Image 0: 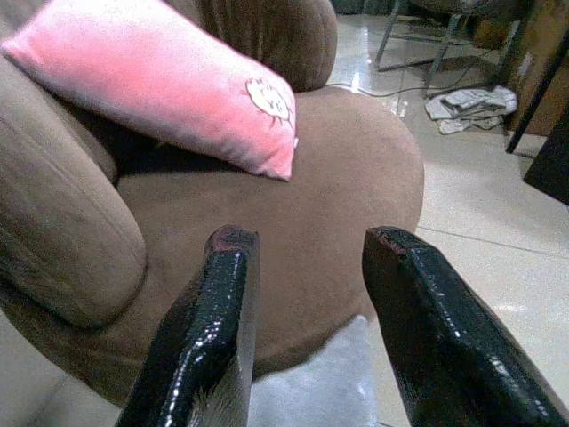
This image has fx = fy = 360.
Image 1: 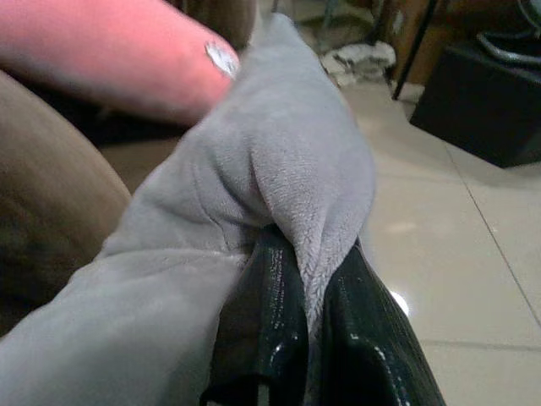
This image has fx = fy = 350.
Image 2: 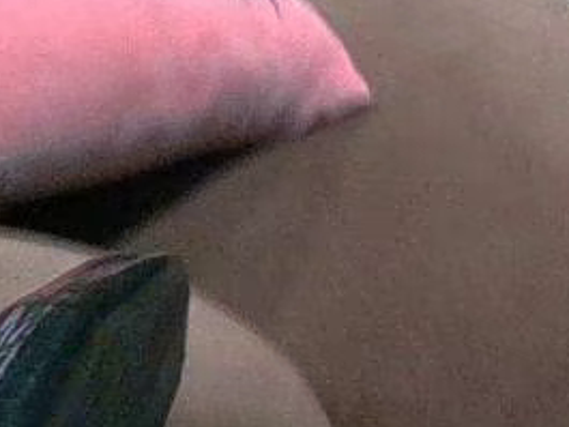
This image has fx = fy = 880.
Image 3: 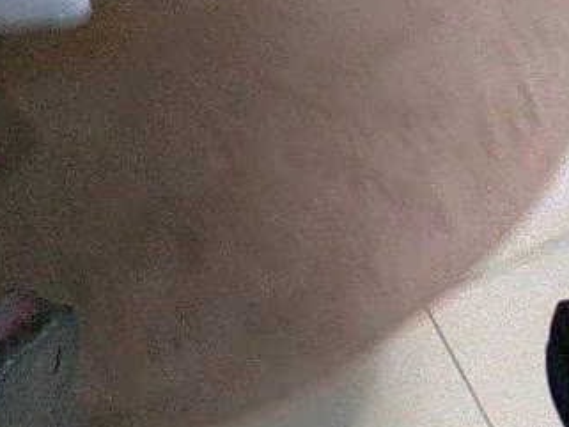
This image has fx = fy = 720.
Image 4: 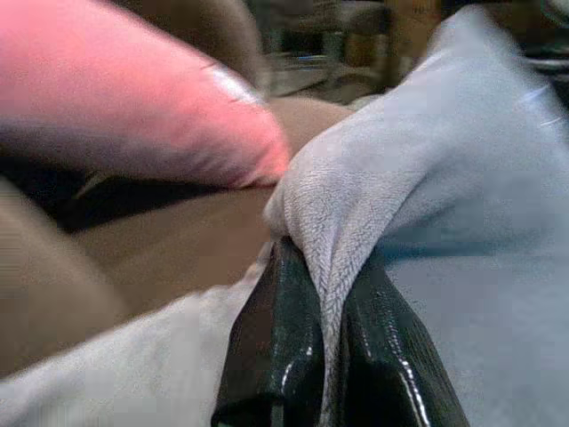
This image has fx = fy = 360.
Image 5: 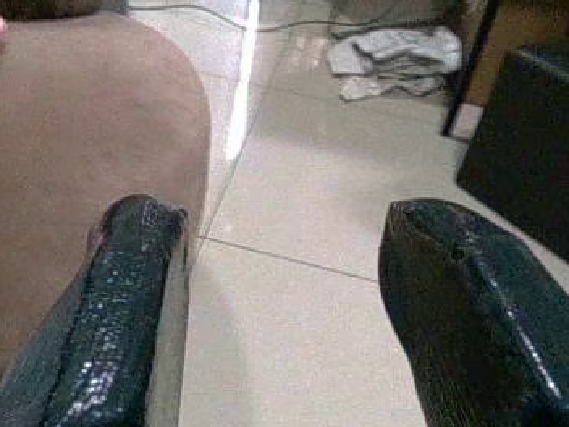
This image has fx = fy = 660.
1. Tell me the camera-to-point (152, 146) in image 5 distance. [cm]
Approximately 69.5 cm.
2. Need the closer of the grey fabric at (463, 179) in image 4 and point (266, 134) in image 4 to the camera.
The grey fabric at (463, 179) in image 4, by the look of it.
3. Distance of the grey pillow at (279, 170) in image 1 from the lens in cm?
Estimated at 8.5 cm.
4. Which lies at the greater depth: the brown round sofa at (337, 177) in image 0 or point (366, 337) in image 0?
The brown round sofa at (337, 177) in image 0 is more distant.
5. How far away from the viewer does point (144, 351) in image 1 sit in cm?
About 8.9 cm.
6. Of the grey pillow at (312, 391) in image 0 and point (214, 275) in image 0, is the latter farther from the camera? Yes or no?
No
